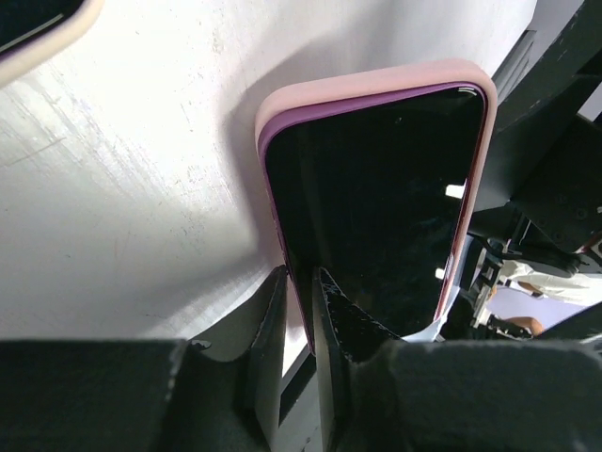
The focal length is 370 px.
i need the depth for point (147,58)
Around 8.2 cm
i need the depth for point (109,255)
Around 9.2 cm
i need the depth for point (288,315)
Around 18.3 cm
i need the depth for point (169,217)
Around 10.3 cm
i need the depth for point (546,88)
Around 14.1 cm
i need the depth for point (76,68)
Around 7.1 cm
